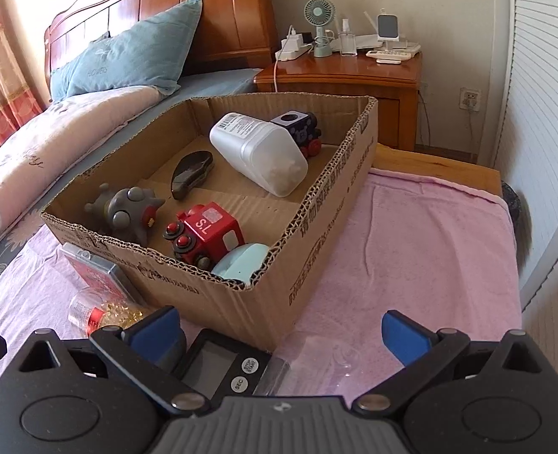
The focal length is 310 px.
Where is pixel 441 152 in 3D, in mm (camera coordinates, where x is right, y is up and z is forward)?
(681, 317, 1169)

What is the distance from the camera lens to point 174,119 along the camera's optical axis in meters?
0.379

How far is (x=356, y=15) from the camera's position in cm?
93.9

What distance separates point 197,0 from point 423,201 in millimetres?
1155

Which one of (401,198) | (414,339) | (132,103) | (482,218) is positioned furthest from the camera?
(132,103)

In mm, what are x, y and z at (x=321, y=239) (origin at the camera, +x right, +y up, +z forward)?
(29, -8, 209)

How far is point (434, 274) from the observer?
0.210 meters

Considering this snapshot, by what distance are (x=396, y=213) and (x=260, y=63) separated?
0.948m

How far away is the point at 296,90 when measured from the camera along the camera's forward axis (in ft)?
2.783

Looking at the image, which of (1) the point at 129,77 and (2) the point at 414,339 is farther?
(1) the point at 129,77

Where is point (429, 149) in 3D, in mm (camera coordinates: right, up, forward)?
(627, 327, 1186)

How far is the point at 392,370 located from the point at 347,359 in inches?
1.16

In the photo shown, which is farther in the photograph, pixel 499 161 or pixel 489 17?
pixel 499 161

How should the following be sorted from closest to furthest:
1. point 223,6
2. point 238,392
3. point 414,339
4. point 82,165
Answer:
1. point 414,339
2. point 238,392
3. point 82,165
4. point 223,6

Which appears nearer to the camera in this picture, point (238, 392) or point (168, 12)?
point (238, 392)

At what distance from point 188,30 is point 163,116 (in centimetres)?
84.8

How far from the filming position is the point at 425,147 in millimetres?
1187

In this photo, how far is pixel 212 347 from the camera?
19.5cm

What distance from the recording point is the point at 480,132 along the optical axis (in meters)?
1.032

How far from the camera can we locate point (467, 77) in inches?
36.12

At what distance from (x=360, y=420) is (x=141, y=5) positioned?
61.90 inches

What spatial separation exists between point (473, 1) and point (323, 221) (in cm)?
112.4

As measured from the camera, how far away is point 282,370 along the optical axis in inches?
6.86
